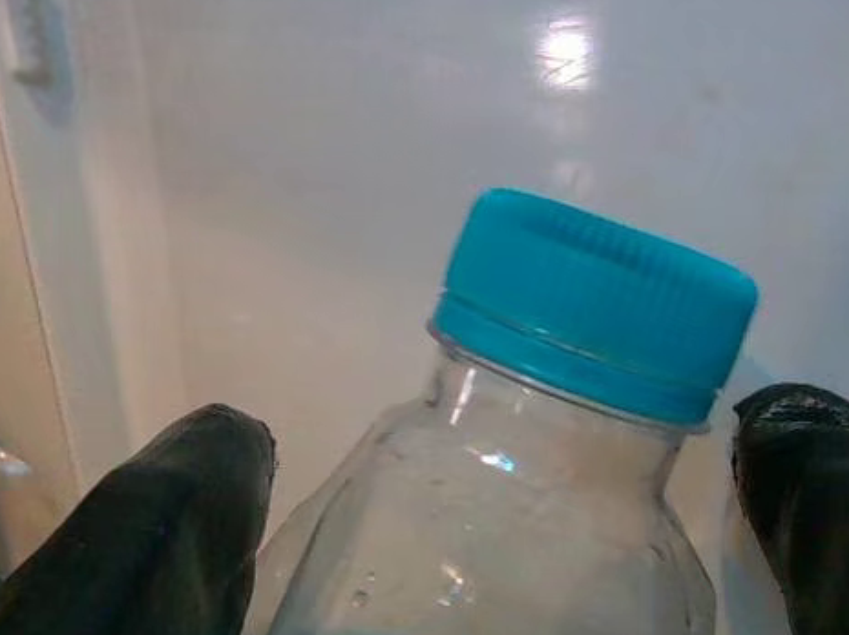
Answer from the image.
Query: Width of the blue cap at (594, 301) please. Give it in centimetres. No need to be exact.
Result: 2 cm
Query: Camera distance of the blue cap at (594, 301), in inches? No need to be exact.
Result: 3 in
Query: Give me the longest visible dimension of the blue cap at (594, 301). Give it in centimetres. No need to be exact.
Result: 3 cm
